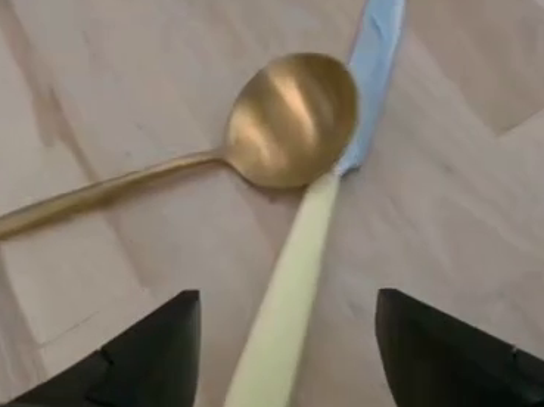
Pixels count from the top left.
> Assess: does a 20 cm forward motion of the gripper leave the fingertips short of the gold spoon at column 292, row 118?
No.
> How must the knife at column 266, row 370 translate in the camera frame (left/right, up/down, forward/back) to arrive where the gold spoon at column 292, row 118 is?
Right by 1.0 cm, up by 8.9 cm, forward by 1.5 cm.
